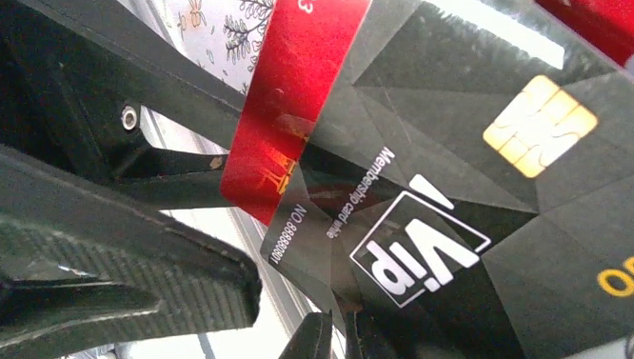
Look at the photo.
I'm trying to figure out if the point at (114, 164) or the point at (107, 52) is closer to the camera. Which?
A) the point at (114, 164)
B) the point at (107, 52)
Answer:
B) the point at (107, 52)
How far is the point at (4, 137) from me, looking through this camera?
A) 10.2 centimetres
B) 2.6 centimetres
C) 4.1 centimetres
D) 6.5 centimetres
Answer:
A) 10.2 centimetres
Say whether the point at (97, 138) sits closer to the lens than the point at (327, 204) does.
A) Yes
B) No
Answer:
B) No
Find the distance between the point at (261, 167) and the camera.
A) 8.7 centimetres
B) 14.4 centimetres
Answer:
A) 8.7 centimetres
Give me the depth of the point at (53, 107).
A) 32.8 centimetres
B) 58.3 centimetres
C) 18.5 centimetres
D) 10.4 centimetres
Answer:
D) 10.4 centimetres
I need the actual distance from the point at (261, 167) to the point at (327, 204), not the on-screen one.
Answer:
1.8 centimetres
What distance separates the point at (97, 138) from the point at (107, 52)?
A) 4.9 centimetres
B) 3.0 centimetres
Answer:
B) 3.0 centimetres
